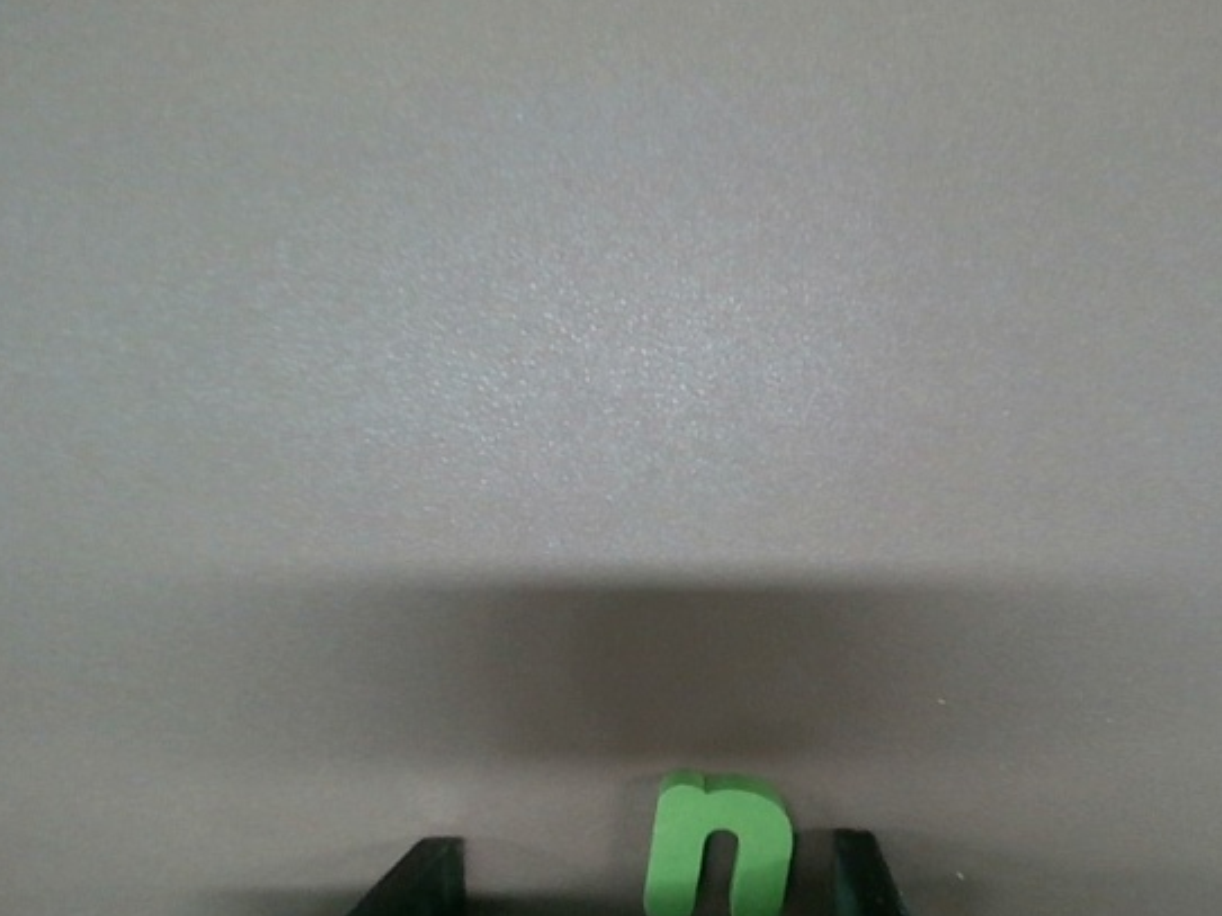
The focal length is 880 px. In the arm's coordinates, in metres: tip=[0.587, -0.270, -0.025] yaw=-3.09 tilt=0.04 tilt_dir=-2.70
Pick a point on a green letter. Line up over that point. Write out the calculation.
Green letter: at (701, 804)
Where the gripper would land: (645, 868)
Error right in the picture ≈ 0.010 m
Error up in the picture ≈ 0.019 m
Picture right, in the arm's axes = (cos(yaw), sin(yaw)) = (cos(-3.09), sin(-3.09)) = (-0.999, -0.052)
Picture up, in the arm's axes = (-sin(yaw), cos(yaw)) = (0.052, -0.999)
Move = error right * picture right + error up * picture up = 0.010 * (-0.999, -0.052) + 0.019 * (0.052, -0.999) = (-0.009, -0.020) m
New position = tip + move = (0.587, -0.270) + (-0.009, -0.020) = (0.578, -0.290) m
Distance to move = sqrt((-0.009)^2 + (-0.020)^2) = 0.022 m
Already lined up (within 0.02 m)? 0.022 >= 0.02, so no
